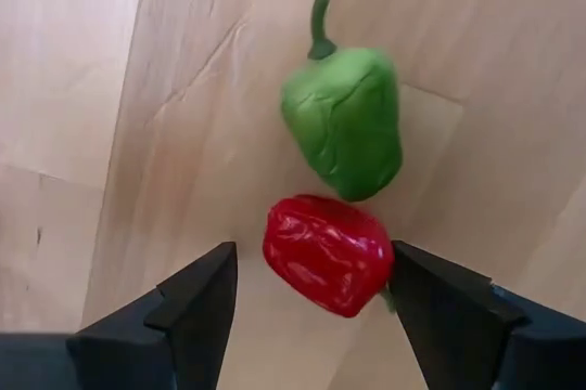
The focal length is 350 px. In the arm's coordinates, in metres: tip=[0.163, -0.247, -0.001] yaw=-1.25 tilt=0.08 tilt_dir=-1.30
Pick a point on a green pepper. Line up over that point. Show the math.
Green pepper: pixel (340, 104)
Going straight down, the gripper lands at: (308, 259)
Offset right in the image ≈ 0.002 m
Offset up in the image ≈ 0.049 m
Image right, in the arm's axes = (cos(yaw), sin(yaw)) = (cos(-1.25), sin(-1.25)) = (0.315, -0.949)
Image up, in the arm's axes = (-sin(yaw), cos(yaw)) = (0.949, 0.315)
Move = offset right × image right + offset up × image up = 0.002 × (0.315, -0.949) + 0.049 × (0.949, 0.315) = (0.047, 0.014) m
Goal = tip + move = (0.163, -0.247) + (0.047, 0.014) = (0.210, -0.233) m
Length of the move = √(0.047² + 0.014²) = 0.049 m
Lined up to begin with (within 0.02 m)? 0.049 ≥ 0.02, so no
